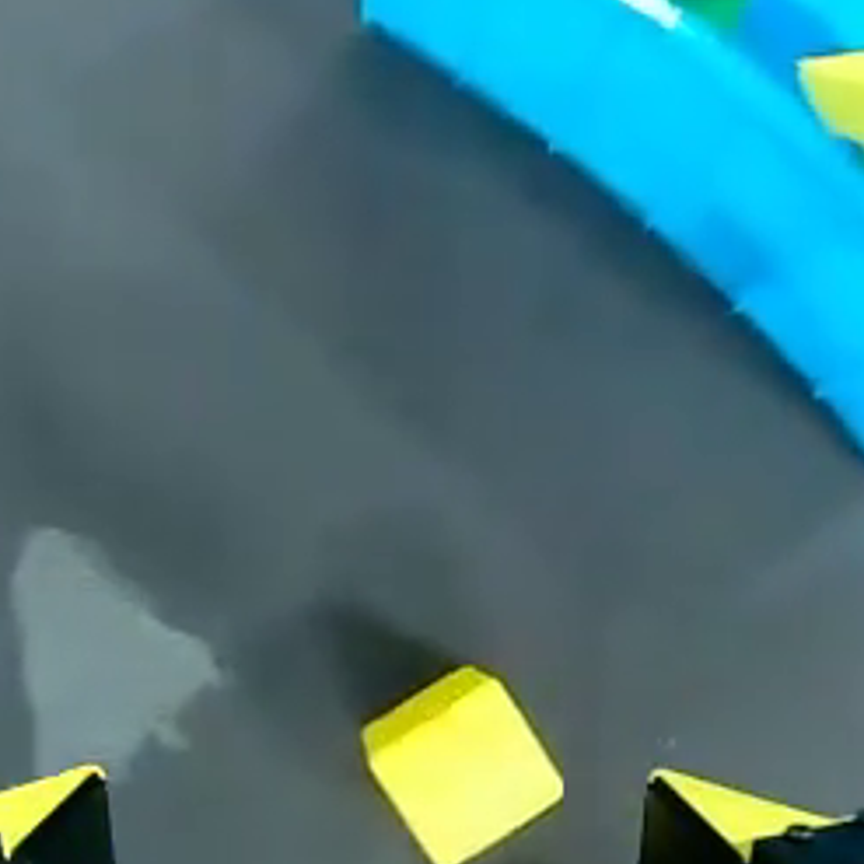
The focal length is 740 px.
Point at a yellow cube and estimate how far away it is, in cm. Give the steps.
Pixel: (459, 760)
Endpoints: (397, 806), (526, 723)
Size in pixels = √((526 − 397)² + (806 − 723)²) = 153 px
Real size ≈ 3.1 cm
Depth = focal length × real size ÷ size in pixels = 740 × 3.1 ÷ 153 = 15.0 cm
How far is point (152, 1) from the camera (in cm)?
19.1
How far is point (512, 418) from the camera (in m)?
0.182
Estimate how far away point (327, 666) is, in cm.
17.1
